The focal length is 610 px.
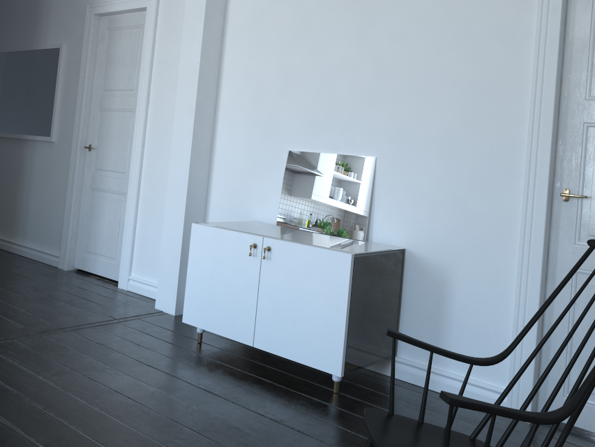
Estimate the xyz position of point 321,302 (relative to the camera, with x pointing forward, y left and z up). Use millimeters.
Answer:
(3252, -124, -399)

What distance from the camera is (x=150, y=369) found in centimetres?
342

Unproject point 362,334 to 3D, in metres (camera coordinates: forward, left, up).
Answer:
(9.74, -1.00, -1.68)

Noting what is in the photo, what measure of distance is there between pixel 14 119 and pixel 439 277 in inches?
195

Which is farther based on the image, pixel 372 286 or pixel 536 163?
pixel 372 286

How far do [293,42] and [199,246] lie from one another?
4.87 feet

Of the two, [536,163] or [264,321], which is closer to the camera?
[536,163]

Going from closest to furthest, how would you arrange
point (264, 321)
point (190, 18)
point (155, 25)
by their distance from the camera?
point (264, 321), point (190, 18), point (155, 25)

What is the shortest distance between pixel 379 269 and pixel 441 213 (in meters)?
6.67

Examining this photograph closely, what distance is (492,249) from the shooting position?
3239 mm

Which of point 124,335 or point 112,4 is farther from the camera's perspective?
point 112,4

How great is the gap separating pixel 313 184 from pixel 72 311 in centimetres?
191

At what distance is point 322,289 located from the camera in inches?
128

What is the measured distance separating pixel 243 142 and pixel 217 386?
1771 mm

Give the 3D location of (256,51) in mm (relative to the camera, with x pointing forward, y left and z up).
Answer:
(4272, 295, 1221)

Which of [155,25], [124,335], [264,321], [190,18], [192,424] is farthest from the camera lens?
[155,25]

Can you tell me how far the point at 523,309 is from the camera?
3125mm

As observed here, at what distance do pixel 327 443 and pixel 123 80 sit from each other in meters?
3.78

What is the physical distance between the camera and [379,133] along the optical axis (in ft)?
12.0

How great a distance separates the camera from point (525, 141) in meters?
3.10

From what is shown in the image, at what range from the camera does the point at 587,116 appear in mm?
2958

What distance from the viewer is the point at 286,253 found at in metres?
3.39

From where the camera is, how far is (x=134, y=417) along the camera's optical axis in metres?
2.82
